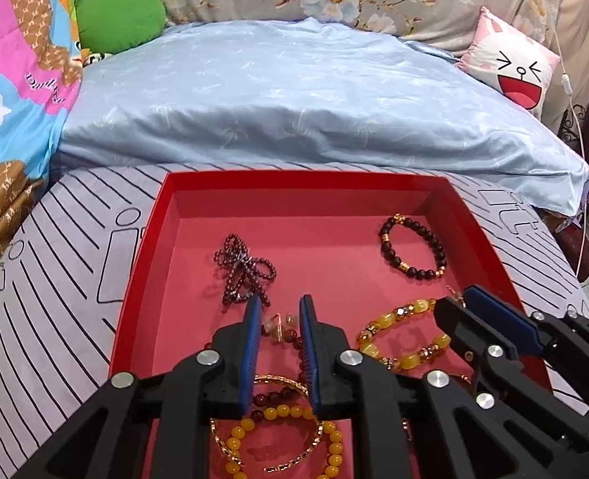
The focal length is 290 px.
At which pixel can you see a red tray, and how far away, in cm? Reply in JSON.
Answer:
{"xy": [150, 252], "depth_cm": 16.4}

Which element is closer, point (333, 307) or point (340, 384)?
point (340, 384)

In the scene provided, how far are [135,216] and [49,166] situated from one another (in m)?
0.245

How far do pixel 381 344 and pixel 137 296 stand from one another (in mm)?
154

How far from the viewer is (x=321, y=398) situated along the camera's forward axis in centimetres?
6.7

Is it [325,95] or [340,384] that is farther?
[325,95]

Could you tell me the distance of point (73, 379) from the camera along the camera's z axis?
0.131m

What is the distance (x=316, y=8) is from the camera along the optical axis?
0.795 metres

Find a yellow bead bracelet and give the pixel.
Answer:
[280,456]

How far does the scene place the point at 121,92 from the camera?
35.0cm

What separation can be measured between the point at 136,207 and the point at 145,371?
0.539 feet

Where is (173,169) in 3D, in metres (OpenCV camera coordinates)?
(-0.129, -0.075, 0.280)

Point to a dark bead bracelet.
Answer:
(412, 248)

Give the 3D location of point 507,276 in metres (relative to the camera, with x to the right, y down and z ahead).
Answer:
(0.148, 0.027, 0.155)

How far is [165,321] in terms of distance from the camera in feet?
0.558

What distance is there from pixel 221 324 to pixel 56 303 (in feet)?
0.469

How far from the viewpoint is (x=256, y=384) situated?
0.149m

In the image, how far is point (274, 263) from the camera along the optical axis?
0.212 metres

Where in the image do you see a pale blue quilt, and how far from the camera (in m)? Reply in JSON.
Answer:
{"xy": [303, 114], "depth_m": 0.331}

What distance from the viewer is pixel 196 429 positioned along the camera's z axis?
0.166 ft

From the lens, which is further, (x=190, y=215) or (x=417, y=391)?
(x=190, y=215)
